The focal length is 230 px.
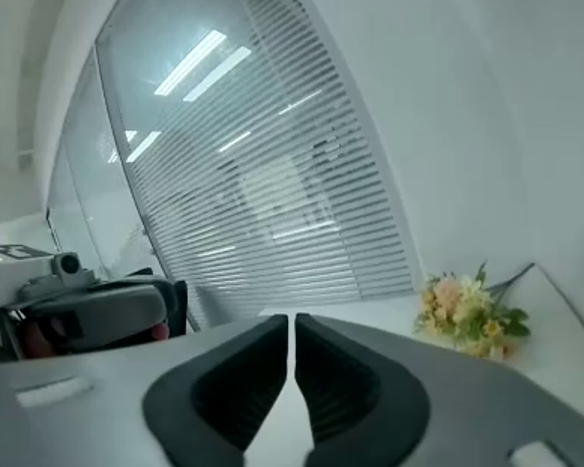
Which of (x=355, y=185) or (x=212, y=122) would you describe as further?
(x=212, y=122)

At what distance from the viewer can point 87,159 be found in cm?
119.2

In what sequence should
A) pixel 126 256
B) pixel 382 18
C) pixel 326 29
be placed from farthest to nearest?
pixel 126 256 > pixel 326 29 > pixel 382 18

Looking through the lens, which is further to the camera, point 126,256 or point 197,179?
point 126,256

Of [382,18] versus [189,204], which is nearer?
[382,18]

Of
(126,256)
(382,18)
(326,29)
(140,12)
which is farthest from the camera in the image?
(126,256)

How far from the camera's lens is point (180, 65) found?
2.063 ft

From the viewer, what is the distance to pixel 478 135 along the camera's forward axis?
39.1cm

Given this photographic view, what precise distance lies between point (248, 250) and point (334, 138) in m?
0.456

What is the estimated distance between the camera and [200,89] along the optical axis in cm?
62.9

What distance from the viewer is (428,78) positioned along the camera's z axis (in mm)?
387

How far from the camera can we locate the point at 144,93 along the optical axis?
0.751 metres

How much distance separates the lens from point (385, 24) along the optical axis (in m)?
0.368

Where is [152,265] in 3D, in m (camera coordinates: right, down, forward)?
(-0.746, 0.186, 1.114)

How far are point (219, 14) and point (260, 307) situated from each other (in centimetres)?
103.0

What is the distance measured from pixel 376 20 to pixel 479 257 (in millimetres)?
628

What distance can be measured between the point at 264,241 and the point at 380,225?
0.357 m

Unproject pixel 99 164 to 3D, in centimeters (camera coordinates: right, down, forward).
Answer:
(-119.9, -39.2, 111.0)

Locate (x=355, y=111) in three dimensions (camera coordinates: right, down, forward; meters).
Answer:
(0.154, -0.289, 0.484)

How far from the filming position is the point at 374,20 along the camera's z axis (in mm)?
372

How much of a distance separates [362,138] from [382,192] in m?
0.141

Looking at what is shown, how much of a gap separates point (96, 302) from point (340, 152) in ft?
1.778

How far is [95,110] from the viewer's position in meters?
0.978
